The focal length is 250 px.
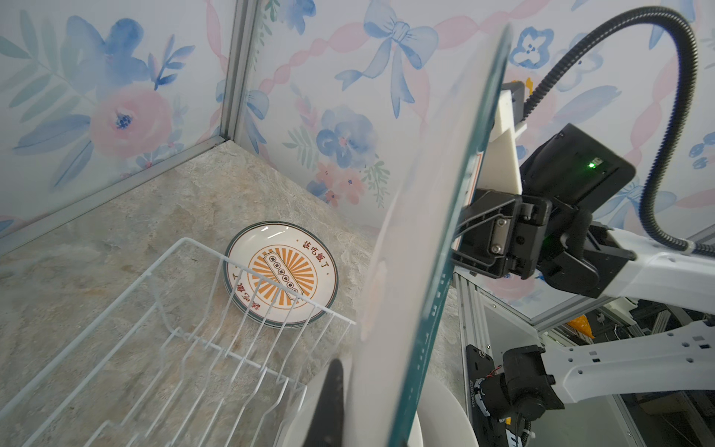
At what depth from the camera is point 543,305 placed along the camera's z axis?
28.24 inches

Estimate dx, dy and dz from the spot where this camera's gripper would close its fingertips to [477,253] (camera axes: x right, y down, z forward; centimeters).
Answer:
(10.8, -3.2, 12.0)

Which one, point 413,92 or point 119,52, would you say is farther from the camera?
point 413,92

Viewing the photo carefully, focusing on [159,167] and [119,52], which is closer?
[119,52]

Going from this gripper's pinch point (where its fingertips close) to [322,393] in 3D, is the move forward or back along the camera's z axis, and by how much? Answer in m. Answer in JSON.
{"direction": "back", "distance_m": 0.017}

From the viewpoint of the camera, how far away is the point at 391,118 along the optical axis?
550 millimetres

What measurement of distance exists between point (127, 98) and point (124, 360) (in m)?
0.357

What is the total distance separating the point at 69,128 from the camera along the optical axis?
0.336 m

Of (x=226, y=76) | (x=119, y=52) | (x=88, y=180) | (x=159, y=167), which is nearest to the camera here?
(x=119, y=52)

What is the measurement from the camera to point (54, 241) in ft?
1.084

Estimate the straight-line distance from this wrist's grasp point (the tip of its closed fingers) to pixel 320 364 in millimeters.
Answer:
336

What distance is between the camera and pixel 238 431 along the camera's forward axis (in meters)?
0.301

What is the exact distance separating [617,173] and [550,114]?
0.322 metres

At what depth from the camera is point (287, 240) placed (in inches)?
19.39

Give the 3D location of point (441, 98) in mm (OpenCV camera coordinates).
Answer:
(182, -247, 503)

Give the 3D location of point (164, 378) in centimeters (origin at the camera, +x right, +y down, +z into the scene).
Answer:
(-22.3, 16.6, 29.9)

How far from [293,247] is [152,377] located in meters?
0.263

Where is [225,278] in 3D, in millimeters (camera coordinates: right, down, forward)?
(-193, 69, 384)

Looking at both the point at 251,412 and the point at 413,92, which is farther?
the point at 413,92

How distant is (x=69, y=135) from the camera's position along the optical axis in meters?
0.341

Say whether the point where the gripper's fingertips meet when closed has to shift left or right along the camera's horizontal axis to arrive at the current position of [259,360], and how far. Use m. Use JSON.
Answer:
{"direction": "left", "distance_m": 0.131}

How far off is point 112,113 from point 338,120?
39.7cm

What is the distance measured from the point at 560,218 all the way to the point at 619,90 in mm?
365

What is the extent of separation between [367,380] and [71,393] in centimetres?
37.2

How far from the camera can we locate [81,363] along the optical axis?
0.274m

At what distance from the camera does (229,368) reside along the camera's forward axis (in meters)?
0.334

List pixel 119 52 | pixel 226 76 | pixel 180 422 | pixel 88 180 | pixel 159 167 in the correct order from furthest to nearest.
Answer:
pixel 226 76 > pixel 159 167 > pixel 88 180 > pixel 119 52 > pixel 180 422
